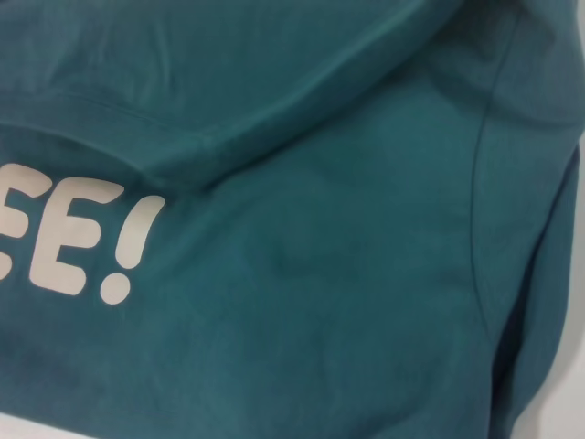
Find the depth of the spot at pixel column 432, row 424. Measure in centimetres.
Around 19.3 centimetres

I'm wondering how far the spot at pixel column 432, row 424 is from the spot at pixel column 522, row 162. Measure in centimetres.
Around 10.6 centimetres

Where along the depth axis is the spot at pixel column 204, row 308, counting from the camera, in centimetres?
Around 22.1 centimetres

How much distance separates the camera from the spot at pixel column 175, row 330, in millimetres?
Around 222 millimetres

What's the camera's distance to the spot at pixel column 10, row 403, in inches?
Around 8.9 inches

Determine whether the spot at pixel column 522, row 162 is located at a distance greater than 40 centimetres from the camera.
No

